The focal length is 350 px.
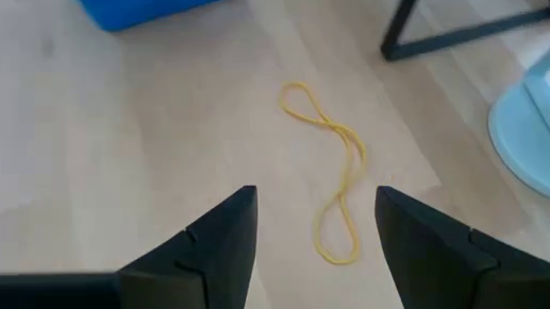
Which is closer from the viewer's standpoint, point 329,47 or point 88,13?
point 88,13

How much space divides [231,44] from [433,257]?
0.249 m

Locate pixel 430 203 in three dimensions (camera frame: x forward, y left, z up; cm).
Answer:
(23.3, -10.7, -3.4)

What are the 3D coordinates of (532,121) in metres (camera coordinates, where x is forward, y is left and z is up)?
(0.258, -0.201, 0.026)

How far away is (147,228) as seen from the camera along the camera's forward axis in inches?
8.34

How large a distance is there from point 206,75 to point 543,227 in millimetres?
265

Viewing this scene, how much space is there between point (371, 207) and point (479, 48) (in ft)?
0.649

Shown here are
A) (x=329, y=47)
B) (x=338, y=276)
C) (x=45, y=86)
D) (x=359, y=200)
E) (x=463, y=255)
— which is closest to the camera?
(x=463, y=255)

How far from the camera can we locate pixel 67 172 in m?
0.224

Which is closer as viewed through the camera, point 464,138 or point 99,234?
point 99,234

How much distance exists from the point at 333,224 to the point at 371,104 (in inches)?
4.06

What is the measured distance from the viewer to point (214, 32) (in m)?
0.288

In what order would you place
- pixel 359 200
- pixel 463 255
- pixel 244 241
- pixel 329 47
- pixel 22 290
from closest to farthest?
pixel 22 290
pixel 463 255
pixel 244 241
pixel 359 200
pixel 329 47

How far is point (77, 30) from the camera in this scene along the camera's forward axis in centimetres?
27.7

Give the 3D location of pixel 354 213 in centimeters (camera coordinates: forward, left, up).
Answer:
(22.6, -5.3, -3.9)

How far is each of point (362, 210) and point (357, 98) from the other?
9.2 centimetres

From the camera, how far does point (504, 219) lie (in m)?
0.232

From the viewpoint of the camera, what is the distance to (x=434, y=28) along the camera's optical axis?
1.028ft

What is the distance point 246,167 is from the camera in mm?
235

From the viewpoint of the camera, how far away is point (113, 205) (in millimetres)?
217

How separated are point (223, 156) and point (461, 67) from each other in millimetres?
220

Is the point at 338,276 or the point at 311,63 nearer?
the point at 338,276

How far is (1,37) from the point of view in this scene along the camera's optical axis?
0.879ft
